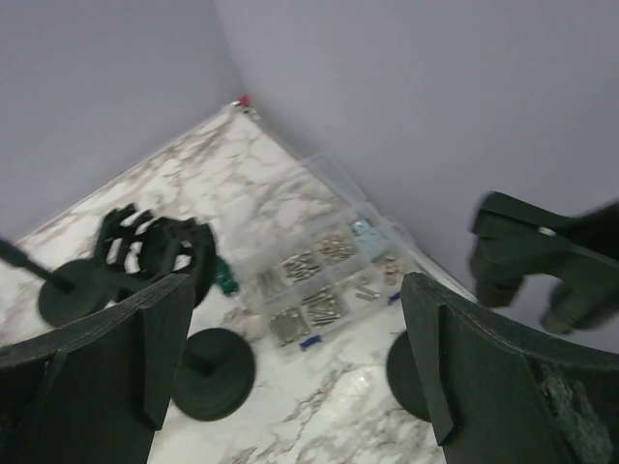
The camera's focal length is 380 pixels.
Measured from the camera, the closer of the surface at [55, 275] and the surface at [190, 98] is the surface at [55, 275].
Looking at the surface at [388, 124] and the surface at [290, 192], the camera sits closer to the surface at [388, 124].
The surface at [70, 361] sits 74 mm from the camera.
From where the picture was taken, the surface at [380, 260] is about 498 mm away.
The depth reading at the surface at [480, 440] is 83 mm.
